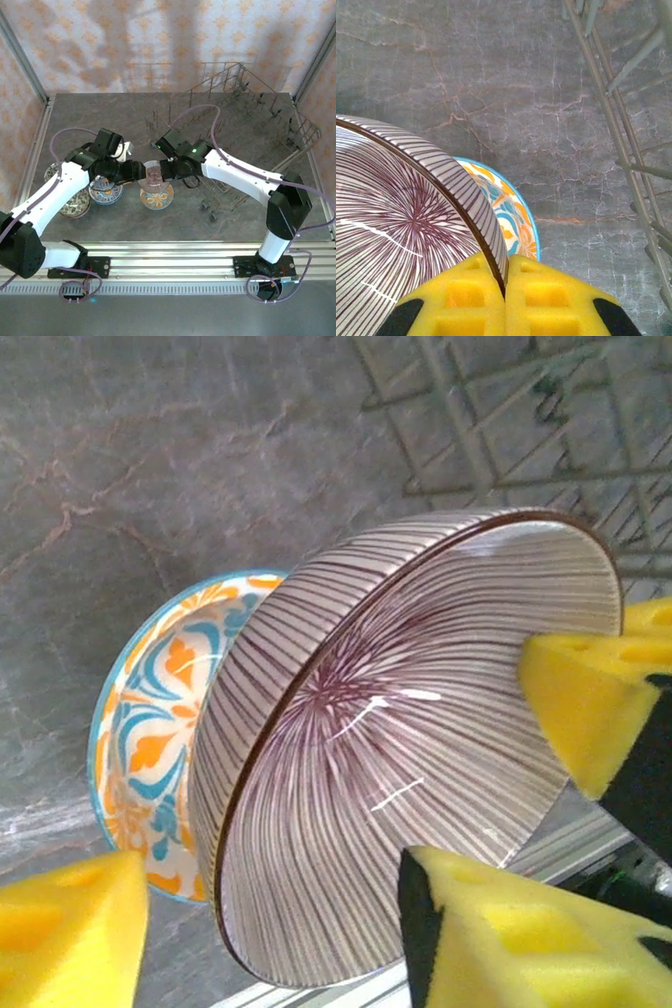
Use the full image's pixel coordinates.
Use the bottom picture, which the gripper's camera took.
For alignment with the blue-and-orange bowl at (153, 743), the direction of travel is left.
The axial distance from the jaws to the blue-and-orange bowl at (153, 743) is 118 mm.
